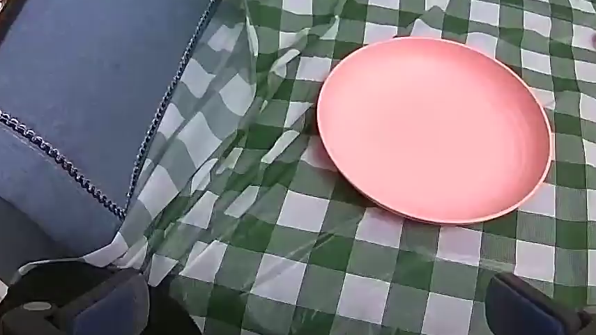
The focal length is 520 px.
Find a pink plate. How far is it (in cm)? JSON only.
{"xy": [429, 127], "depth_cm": 43.7}
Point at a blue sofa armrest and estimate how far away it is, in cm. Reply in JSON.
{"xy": [29, 136], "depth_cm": 26.2}
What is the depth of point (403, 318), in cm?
34.5
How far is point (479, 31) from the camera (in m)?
0.52
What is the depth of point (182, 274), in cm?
35.2
